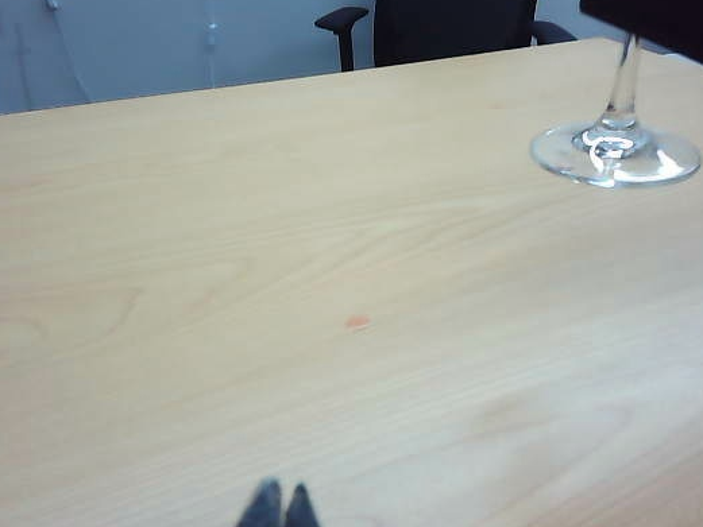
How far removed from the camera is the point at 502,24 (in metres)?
1.659

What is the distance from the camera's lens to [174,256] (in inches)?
15.96

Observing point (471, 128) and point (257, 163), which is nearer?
point (257, 163)

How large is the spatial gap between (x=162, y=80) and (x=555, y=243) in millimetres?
1586

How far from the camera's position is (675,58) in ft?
2.727

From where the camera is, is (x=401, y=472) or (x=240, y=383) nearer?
(x=401, y=472)

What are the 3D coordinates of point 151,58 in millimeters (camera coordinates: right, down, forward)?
(-562, -577, 1723)

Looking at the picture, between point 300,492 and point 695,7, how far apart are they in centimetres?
24.4

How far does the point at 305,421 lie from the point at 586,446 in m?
0.128

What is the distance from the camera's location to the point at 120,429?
282 mm

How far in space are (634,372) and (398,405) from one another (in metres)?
0.125

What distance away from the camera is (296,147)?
1.843 ft

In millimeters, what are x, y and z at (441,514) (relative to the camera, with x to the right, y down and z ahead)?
(36, 101, 249)

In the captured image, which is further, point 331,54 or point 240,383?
point 331,54

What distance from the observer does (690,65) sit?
2.645 feet

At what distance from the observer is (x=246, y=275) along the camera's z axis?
15.29 inches

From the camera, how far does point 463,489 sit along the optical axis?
0.258 meters

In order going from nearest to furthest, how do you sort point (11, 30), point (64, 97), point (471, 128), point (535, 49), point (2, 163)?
point (2, 163), point (471, 128), point (535, 49), point (11, 30), point (64, 97)

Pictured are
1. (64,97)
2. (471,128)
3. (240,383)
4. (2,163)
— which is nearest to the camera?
(240,383)

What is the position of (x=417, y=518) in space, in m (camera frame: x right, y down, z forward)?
(0.026, 0.102, 0.247)

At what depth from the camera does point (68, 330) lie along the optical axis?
341 millimetres

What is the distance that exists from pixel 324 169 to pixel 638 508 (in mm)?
357

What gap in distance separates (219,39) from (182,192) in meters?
1.442
